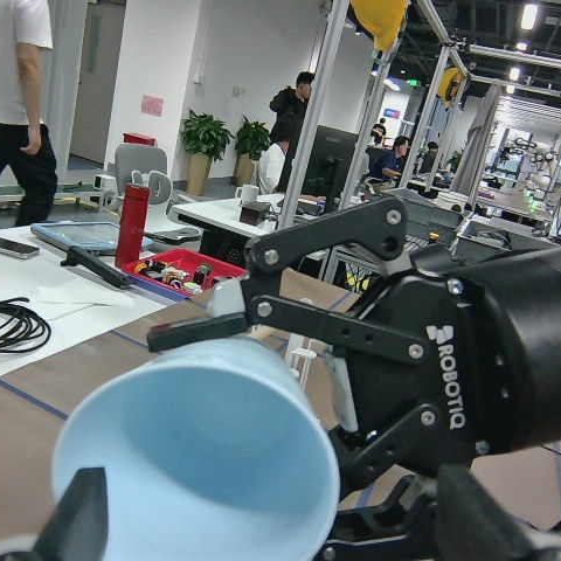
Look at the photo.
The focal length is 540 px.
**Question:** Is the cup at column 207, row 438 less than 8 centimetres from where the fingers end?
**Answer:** yes

